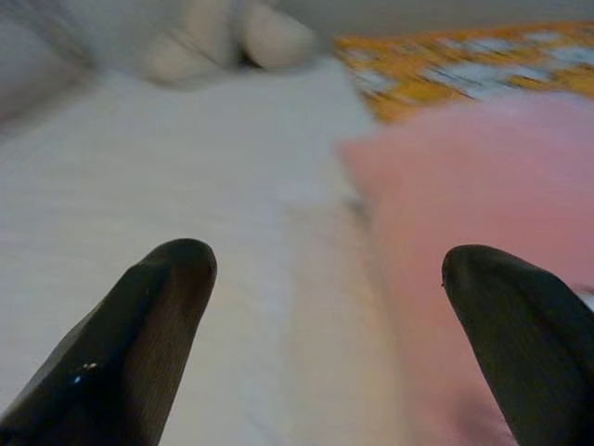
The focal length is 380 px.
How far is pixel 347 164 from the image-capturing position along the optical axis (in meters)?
0.411

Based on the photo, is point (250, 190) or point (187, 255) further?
point (250, 190)

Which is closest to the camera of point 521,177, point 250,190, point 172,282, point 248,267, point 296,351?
point 172,282

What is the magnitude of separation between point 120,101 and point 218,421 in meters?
0.902

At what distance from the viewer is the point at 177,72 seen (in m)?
0.969

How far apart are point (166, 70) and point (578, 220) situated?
99.9 cm

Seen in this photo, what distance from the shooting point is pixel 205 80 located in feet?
3.259

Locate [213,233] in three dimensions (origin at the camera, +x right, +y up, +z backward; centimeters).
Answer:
(-10.6, -1.3, -46.7)

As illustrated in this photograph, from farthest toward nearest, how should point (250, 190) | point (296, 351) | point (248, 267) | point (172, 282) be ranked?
point (250, 190)
point (248, 267)
point (296, 351)
point (172, 282)

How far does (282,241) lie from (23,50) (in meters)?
0.907

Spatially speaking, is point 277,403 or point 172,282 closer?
point 172,282

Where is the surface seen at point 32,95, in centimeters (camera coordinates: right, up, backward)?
(-64.5, 30.9, -90.4)

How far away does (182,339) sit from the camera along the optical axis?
83 mm

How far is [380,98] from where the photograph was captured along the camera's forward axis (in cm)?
77.0

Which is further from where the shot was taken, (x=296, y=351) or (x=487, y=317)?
(x=296, y=351)

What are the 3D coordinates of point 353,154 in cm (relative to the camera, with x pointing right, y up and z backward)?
(5.7, 7.3, -40.4)

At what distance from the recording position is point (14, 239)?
502 mm

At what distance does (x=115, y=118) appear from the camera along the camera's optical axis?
0.859m

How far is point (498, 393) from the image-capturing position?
8.1 centimetres

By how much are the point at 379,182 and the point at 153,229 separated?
0.303 m

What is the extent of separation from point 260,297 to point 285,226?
11.8 centimetres

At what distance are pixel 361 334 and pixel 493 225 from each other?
0.508 ft

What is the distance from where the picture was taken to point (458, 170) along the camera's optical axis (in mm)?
265
